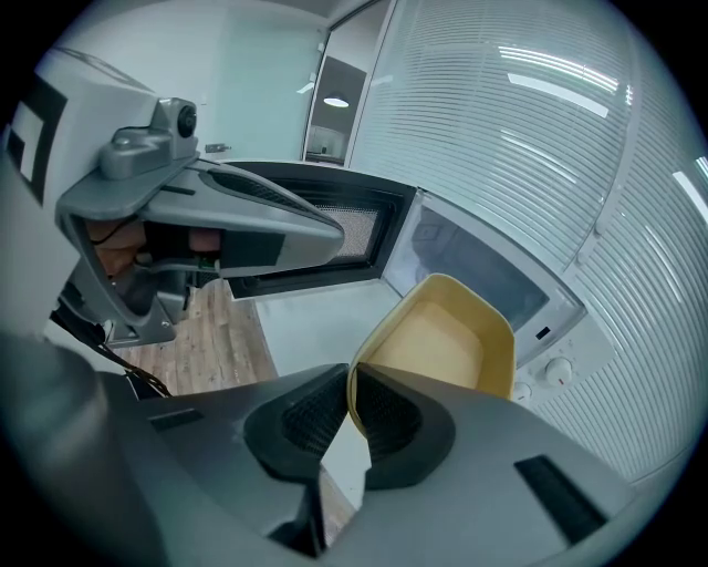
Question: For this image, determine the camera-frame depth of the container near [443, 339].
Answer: 15.9 centimeters

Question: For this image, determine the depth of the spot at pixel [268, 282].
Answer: 30.4 centimeters

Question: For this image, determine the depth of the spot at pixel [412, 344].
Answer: 15.2 centimeters

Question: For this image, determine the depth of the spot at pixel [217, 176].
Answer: 6.8 centimeters

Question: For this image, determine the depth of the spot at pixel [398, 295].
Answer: 42.7 centimeters

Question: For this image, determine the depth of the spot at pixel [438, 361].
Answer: 14.9 centimeters

